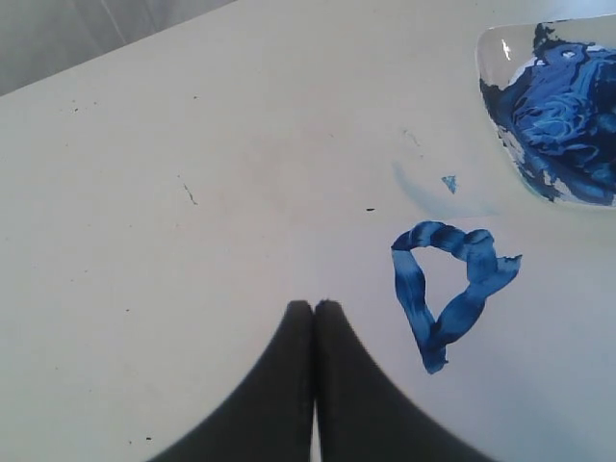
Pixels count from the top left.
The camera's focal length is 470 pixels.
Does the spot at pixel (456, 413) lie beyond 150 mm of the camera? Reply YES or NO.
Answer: YES.
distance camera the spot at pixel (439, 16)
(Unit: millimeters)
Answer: 584 mm.
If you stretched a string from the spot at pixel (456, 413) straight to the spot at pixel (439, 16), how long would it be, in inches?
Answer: 18.1 in.
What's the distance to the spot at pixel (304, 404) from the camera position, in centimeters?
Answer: 7.4 cm.
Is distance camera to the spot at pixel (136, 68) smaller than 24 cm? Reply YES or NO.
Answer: NO.
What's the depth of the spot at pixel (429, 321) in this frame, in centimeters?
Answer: 35.6 cm.
